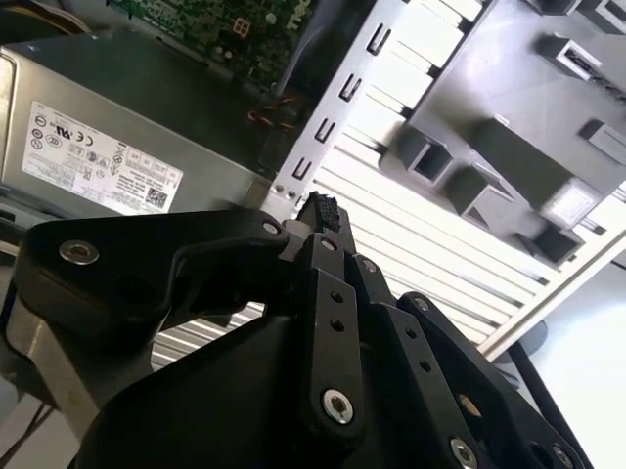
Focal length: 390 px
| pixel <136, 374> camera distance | 6.7 cm |
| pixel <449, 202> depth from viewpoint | 39.0 cm |
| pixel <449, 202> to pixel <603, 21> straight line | 18.2 cm |
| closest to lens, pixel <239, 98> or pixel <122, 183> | pixel <122, 183> |
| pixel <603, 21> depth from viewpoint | 28.9 cm |
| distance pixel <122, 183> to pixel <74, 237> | 15.2 cm |
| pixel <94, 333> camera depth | 6.5 cm |
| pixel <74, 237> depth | 7.4 cm |
